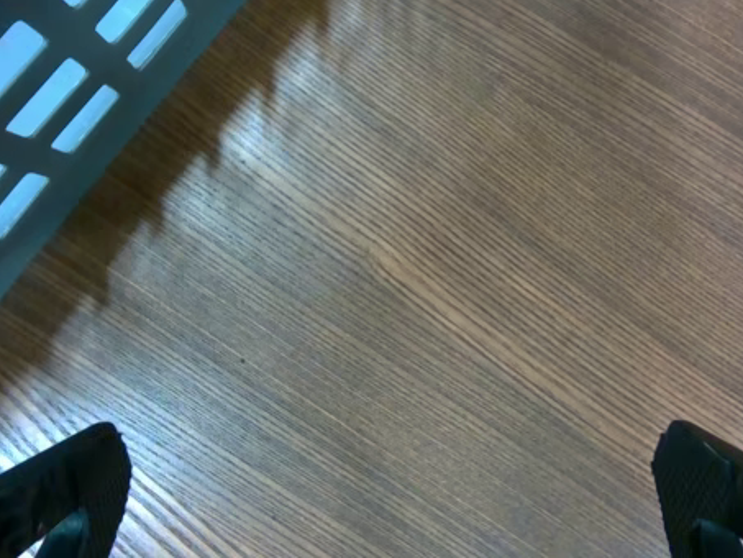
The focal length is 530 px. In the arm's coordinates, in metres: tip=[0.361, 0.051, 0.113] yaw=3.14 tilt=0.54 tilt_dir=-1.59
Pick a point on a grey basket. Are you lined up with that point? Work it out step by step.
Grey basket: pixel (30, 58)
Spot straight below the gripper: (390, 372)
Offset right in the image ≈ -0.094 m
Offset up in the image ≈ 0.089 m
Image right, in the arm's axes = (cos(yaw), sin(yaw)) = (cos(3.14), sin(3.14)) = (-1.000, 0.002)
Image up, in the arm's axes = (-sin(yaw), cos(yaw)) = (-0.002, -1.000)
Move = offset right * image right + offset up * image up = -0.094 * (-1.000, 0.002) + 0.089 * (-0.002, -1.000) = (0.094, -0.089) m
Target = tip + move = (0.361, 0.051) + (0.094, -0.089) = (0.455, -0.038) m
Length of the move = sqrt(0.094^2 + (-0.089)^2) = 0.129 m
Lined up (within 0.02 m)? 0.129 >= 0.02, so no
